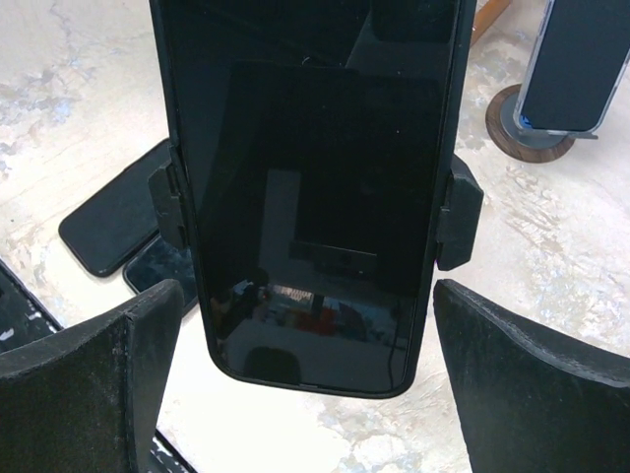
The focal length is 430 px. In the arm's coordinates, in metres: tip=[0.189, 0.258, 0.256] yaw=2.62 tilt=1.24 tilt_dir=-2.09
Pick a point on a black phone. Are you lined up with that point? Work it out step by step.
Black phone: at (590, 33)
Spot straight below the gripper: (307, 287)
Offset right in the picture ≈ 0.221 m
Offset up in the picture ≈ 0.234 m
Picture right, in the arm's axes = (cos(yaw), sin(yaw)) = (cos(2.62), sin(2.62)) = (-0.867, 0.498)
Picture up, in the arm's axes = (-sin(yaw), cos(yaw)) = (-0.498, -0.867)
Move = offset right × picture right + offset up × picture up = 0.221 × (-0.867, 0.498) + 0.234 × (-0.498, -0.867) = (-0.308, -0.093) m
Target = tip + move = (0.189, 0.258) + (-0.308, -0.093) = (-0.119, 0.165) m
Length of the move = √((-0.308)² + (-0.093)²) = 0.322 m
Lined up (within 0.02 m)? 0.322 ≥ 0.02, so no
